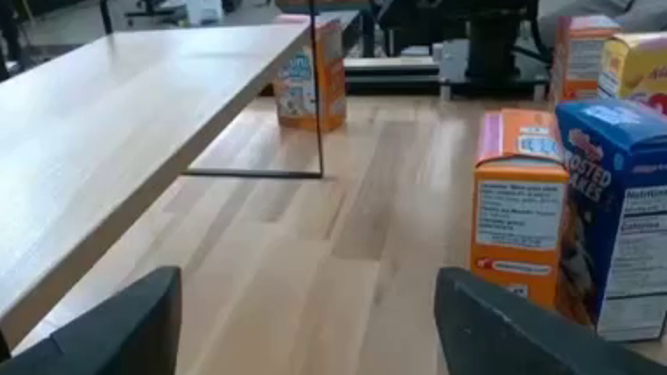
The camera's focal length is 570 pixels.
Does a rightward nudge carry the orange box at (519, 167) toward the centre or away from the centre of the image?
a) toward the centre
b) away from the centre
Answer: b
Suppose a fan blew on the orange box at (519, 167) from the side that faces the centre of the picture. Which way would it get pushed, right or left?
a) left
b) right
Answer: b
